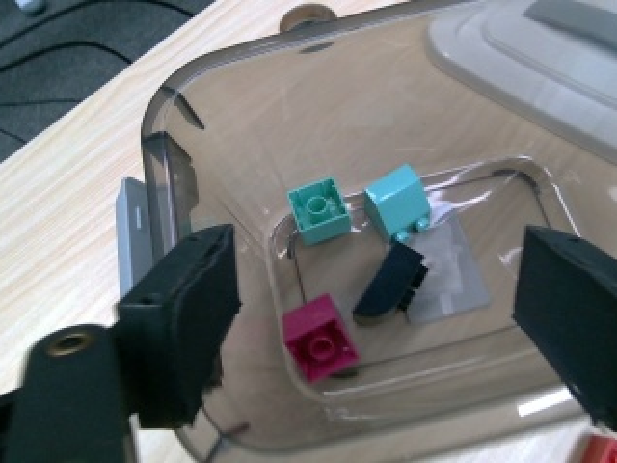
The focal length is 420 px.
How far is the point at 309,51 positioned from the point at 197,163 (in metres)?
0.069

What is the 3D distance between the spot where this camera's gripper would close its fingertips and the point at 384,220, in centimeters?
14.2

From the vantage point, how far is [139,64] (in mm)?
358

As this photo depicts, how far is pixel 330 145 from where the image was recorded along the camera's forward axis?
0.899 ft

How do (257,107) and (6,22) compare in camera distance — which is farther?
(6,22)

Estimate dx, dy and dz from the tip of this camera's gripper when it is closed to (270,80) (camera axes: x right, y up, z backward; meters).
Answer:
(-0.035, 0.076, -0.078)

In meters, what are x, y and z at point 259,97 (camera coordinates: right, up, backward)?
(-0.023, 0.063, -0.198)

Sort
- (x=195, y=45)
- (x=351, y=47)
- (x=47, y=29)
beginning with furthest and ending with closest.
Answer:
1. (x=47, y=29)
2. (x=195, y=45)
3. (x=351, y=47)

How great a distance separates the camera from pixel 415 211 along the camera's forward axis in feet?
0.831

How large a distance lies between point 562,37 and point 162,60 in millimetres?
315

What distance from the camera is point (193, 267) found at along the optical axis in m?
0.080

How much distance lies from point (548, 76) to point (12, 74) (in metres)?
1.426

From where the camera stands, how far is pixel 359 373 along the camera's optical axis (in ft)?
0.804

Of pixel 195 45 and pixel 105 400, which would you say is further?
pixel 195 45

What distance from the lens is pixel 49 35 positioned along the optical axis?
4.196 ft

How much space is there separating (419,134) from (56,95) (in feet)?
3.999

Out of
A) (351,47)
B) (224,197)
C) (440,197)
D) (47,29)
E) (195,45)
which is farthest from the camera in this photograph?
(47,29)

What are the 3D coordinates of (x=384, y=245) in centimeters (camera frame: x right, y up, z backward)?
(5.0, -0.9, -26.9)

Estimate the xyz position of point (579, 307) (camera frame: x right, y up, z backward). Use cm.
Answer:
(5.1, -1.4, -7.5)

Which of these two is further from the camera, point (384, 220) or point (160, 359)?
point (384, 220)

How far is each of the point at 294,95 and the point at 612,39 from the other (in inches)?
10.10

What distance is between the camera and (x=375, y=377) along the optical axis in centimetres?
24.3

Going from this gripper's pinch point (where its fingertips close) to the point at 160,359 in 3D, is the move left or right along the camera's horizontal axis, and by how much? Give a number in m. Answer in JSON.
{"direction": "left", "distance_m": 0.042}

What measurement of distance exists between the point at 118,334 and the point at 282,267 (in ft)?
0.672

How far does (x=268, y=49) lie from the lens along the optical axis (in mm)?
176

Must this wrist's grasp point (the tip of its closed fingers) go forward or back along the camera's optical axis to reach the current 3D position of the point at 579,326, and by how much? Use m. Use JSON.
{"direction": "back", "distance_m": 0.037}

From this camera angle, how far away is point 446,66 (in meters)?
0.298
